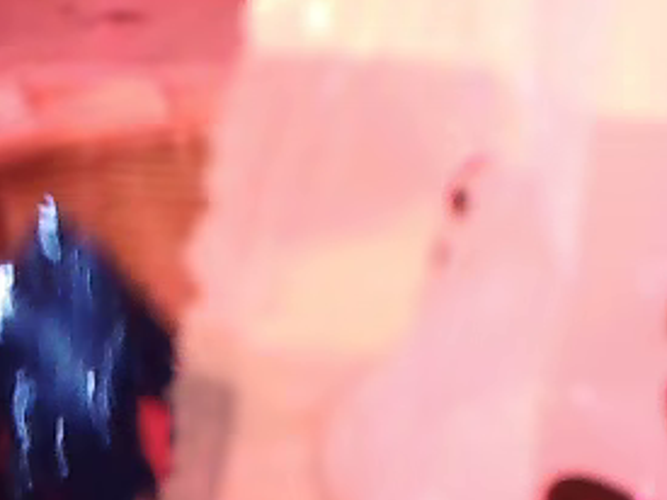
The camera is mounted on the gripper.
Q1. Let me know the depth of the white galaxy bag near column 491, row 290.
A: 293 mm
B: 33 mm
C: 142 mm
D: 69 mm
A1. D: 69 mm

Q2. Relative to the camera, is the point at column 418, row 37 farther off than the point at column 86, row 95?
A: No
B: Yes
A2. A: No

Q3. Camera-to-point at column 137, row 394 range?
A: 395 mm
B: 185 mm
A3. B: 185 mm

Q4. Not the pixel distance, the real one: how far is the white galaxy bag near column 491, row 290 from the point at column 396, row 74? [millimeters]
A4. 16 mm

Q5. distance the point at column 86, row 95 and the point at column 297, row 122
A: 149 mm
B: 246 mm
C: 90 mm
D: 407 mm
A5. A: 149 mm

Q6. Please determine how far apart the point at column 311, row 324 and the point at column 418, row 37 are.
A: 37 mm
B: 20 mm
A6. B: 20 mm

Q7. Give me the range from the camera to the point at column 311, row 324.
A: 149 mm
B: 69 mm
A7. B: 69 mm

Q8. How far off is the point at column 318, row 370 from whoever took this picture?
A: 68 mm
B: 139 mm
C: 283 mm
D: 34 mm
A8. A: 68 mm

